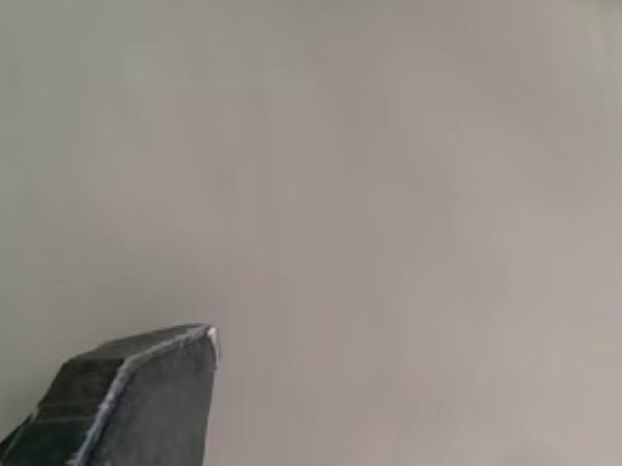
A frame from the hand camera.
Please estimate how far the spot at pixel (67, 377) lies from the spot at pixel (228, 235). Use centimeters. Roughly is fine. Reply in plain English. 4 cm or so.
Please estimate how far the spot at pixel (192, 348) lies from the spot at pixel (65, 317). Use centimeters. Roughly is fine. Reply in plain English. 2 cm or so.
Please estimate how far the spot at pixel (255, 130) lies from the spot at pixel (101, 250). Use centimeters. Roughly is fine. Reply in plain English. 3 cm or so.
